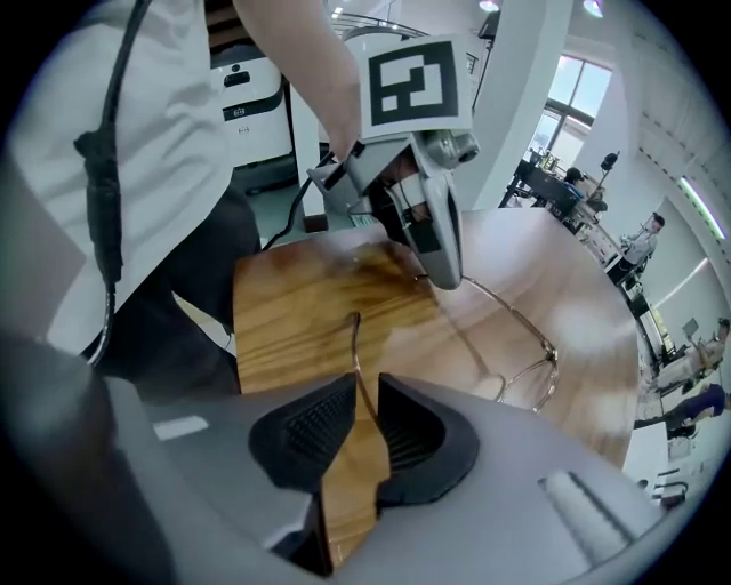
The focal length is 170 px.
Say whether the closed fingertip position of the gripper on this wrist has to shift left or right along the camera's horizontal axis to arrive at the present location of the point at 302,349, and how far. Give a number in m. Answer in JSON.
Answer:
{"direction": "left", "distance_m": 0.048}

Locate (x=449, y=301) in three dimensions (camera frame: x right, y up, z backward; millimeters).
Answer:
(90, -12, -178)

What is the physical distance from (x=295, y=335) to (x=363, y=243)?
13.7 cm

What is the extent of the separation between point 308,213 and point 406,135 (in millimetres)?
831

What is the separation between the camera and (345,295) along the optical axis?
17.1cm

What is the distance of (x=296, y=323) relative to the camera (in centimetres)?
14.9

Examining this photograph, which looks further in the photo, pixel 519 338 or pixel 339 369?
pixel 519 338

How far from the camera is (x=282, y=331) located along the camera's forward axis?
0.143 meters

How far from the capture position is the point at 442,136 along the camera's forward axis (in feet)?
0.275

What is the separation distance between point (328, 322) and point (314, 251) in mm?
95

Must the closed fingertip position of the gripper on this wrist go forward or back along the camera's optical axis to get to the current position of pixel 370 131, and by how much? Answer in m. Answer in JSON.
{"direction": "back", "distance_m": 0.022}

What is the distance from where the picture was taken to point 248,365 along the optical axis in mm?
123

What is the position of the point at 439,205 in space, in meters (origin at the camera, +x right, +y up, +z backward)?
(0.050, 0.059, -0.108)

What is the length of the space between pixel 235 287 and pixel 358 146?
7.12 inches

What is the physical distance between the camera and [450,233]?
124mm

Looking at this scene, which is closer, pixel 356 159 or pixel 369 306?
pixel 356 159

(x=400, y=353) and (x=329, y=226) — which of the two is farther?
(x=329, y=226)

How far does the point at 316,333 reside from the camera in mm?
146

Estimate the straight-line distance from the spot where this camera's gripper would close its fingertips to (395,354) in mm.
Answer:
48

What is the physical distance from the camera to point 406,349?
145 mm

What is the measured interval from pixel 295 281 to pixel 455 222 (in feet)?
0.574

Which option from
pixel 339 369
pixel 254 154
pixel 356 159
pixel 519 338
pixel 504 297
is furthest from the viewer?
pixel 254 154

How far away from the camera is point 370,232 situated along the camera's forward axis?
232 mm

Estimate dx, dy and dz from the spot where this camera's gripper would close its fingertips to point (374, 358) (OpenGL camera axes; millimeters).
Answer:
(13, -4, -33)

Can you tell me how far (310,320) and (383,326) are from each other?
0.221 feet

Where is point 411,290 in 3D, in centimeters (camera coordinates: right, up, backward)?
(4.8, -0.1, -18.1)

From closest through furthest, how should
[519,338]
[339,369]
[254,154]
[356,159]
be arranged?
1. [356,159]
2. [339,369]
3. [519,338]
4. [254,154]
